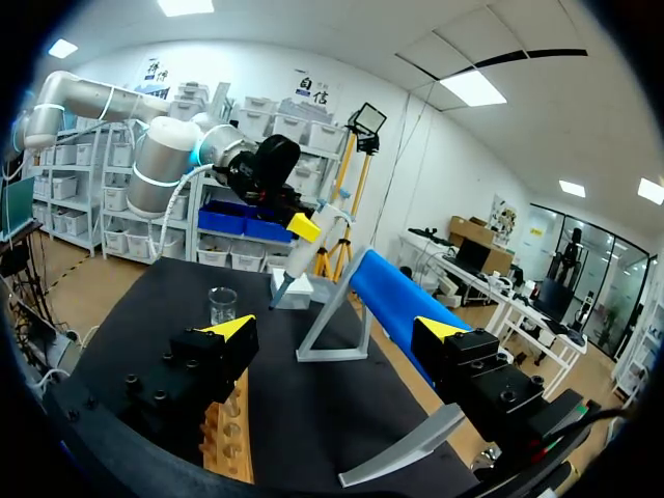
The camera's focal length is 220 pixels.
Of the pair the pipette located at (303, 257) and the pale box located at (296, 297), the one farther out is the pale box.
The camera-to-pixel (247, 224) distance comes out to 1.7 m.
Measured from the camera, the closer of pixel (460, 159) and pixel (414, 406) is pixel (414, 406).
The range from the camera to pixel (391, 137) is 2.4 m.
